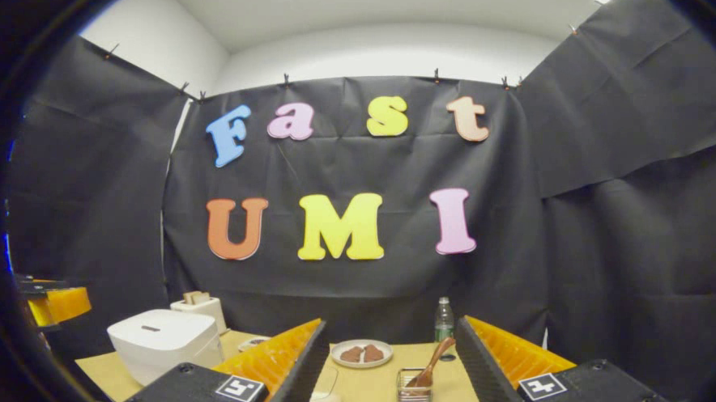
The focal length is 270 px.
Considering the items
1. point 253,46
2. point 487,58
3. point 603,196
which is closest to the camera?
point 603,196

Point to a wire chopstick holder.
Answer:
[413,400]

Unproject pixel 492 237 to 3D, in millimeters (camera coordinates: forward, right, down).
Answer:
(976, 563, 167)

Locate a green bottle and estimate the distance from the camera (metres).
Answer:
(443, 323), 0.684 metres

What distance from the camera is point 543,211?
945 mm

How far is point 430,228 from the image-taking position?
1.005 meters

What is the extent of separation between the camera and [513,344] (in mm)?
91

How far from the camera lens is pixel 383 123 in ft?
3.796

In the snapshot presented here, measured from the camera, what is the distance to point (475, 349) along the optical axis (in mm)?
99

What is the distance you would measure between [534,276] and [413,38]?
6.364ft

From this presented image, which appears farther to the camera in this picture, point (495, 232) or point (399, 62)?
point (399, 62)

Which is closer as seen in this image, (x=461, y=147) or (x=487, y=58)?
(x=461, y=147)

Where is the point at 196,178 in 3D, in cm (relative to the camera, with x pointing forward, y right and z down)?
(112.5, -82.0, -14.6)

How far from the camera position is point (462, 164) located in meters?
1.069

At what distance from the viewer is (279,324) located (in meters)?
0.946

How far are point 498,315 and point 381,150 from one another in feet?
3.174

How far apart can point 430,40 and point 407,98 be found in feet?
3.035

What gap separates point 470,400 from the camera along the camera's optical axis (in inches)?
14.19

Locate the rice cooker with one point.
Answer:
(162, 341)

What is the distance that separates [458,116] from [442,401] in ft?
4.141
